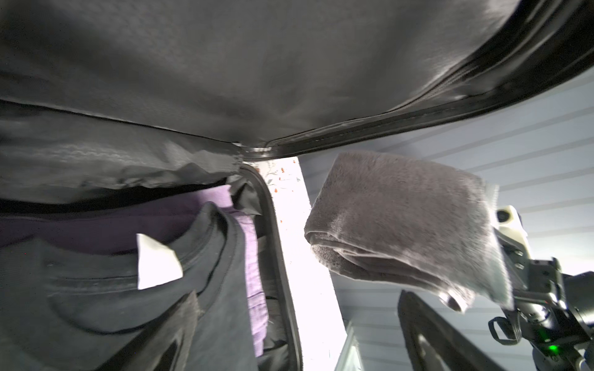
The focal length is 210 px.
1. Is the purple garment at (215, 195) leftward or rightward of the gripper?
left
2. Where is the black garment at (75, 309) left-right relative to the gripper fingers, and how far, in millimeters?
left 155 millimeters
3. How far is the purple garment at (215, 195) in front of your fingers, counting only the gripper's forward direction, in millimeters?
~202 millimeters
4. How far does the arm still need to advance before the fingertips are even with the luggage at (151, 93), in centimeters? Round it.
~9 centimeters
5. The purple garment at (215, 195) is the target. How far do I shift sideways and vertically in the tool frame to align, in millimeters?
left 114 millimeters, down 58 millimeters
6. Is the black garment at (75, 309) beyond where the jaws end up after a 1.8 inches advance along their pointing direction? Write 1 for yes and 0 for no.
0
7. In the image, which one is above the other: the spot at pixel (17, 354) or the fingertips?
the fingertips
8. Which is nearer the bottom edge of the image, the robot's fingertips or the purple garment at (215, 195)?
the robot's fingertips
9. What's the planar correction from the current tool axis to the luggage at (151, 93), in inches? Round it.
left 4 inches, up 3 inches
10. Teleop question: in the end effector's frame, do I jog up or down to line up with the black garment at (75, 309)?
down
